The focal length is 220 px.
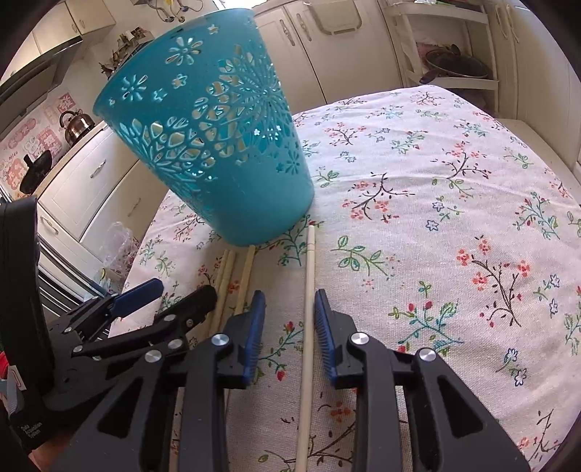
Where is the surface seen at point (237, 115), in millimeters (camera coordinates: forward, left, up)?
(97, 27, 64)

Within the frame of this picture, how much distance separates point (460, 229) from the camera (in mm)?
107

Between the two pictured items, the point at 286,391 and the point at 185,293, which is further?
the point at 185,293

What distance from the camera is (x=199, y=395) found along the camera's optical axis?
49 mm

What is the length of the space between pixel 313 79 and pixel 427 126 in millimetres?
924

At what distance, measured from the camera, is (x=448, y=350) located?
0.07 m

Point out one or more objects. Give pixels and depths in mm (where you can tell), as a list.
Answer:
- floral tablecloth [435, 217]: 120 mm
- teal cut-out basket [217, 145]: 102 mm
- kettle [76, 125]

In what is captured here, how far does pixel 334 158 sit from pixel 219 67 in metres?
0.14

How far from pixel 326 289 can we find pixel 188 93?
0.408 ft

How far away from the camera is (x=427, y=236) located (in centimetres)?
11.6

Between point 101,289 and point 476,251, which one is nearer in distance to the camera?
point 476,251

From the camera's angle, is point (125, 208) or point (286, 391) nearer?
point (286, 391)

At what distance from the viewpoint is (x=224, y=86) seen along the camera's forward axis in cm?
8.3

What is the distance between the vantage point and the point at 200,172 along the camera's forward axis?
11.1 cm

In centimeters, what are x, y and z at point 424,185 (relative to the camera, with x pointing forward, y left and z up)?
(13.9, -9.8, 4.2)

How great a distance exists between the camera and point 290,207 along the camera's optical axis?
0.506 feet

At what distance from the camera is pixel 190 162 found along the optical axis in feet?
0.34

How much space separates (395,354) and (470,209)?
10.9 centimetres
